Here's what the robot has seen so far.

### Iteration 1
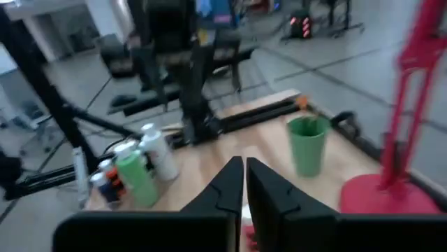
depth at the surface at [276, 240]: 6.4 cm

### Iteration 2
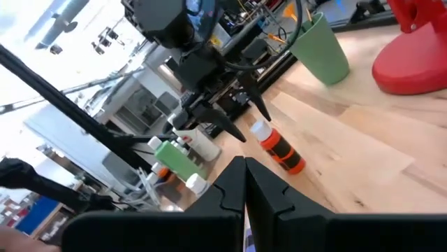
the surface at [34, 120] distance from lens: 328.5 cm
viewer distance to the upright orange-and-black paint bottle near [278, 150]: 33.6 cm
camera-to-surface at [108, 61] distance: 447.3 cm

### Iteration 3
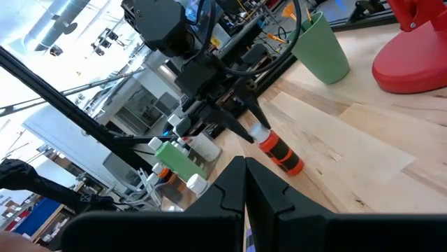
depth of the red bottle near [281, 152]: 33.7 cm
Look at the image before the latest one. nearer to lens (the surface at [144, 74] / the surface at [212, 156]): The surface at [212, 156]

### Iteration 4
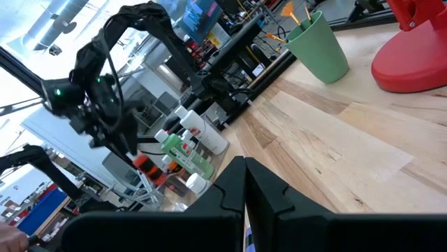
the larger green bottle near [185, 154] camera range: 55.0 cm

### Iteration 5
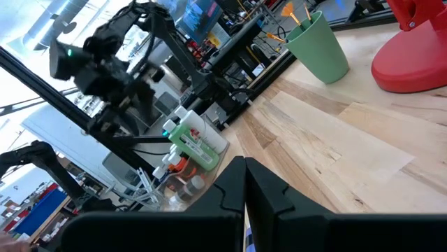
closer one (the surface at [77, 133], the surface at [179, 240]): The surface at [179, 240]
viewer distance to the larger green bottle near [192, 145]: 58.9 cm

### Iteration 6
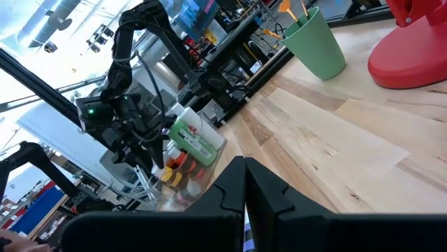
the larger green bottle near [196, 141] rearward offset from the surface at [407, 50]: 27.9 cm
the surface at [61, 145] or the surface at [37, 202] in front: The surface at [37, 202]
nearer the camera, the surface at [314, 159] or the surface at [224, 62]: The surface at [314, 159]
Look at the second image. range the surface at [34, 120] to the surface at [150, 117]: 201.8 cm
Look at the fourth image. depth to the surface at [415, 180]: 22.1 cm
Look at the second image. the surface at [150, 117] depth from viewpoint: 493.1 cm
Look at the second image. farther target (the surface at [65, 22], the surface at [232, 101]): The surface at [65, 22]
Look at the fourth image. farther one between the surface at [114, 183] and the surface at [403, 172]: The surface at [114, 183]
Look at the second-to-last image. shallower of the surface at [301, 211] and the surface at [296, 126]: The surface at [301, 211]
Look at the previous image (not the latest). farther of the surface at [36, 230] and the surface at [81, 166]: The surface at [81, 166]
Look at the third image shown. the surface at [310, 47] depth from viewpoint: 41.2 cm
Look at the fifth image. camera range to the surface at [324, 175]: 30.9 cm
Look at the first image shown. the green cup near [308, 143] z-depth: 46.6 cm
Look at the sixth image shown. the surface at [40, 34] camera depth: 371.5 cm
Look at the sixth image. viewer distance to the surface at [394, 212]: 20.9 cm
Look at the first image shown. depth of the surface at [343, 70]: 321.0 cm
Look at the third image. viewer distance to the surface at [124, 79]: 466.6 cm
